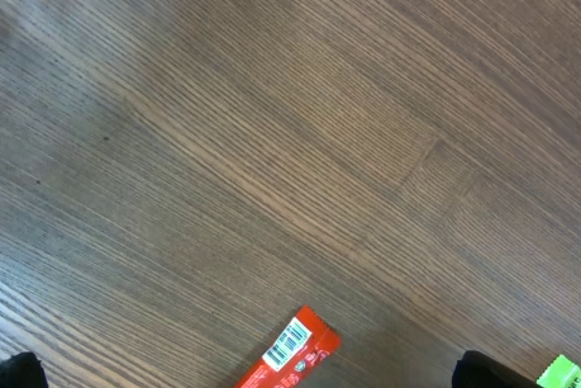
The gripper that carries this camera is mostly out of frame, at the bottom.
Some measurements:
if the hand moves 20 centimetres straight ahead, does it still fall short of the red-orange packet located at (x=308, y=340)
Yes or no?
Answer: No
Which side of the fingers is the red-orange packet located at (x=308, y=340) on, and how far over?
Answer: Right by 3.5 centimetres
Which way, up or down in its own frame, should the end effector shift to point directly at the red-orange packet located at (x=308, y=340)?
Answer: Down
